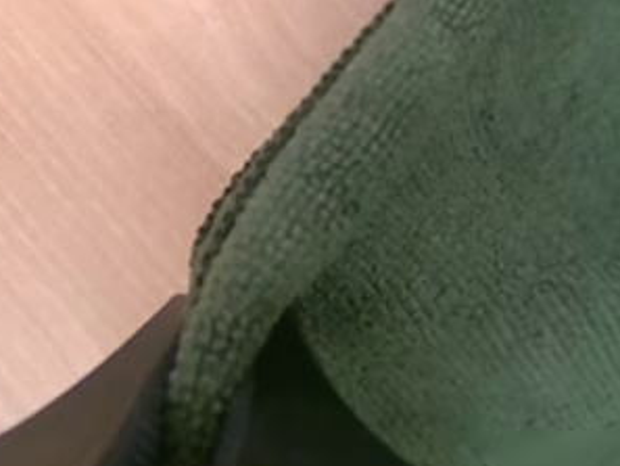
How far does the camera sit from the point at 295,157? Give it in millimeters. 123 mm
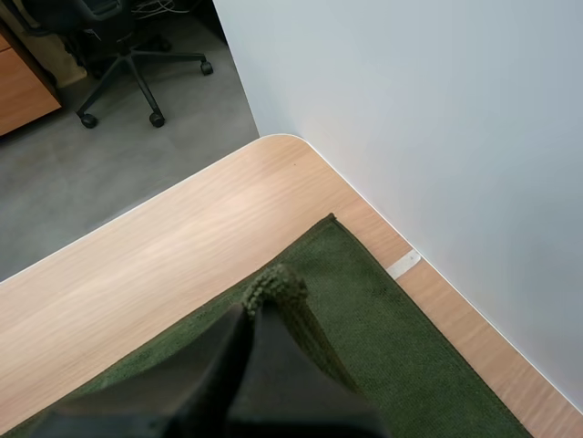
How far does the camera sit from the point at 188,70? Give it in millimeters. 1753 mm
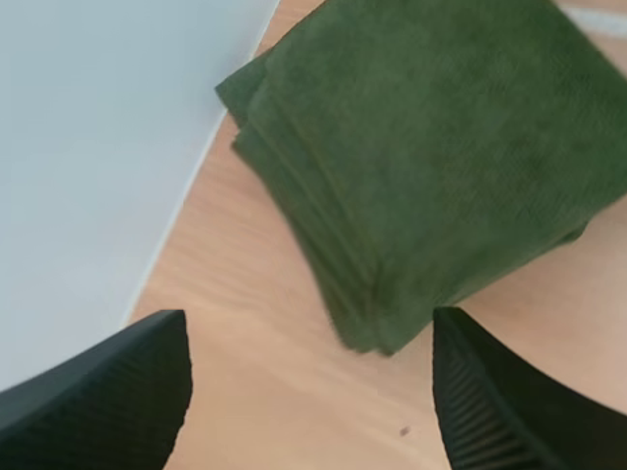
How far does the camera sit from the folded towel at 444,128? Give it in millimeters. 262 mm
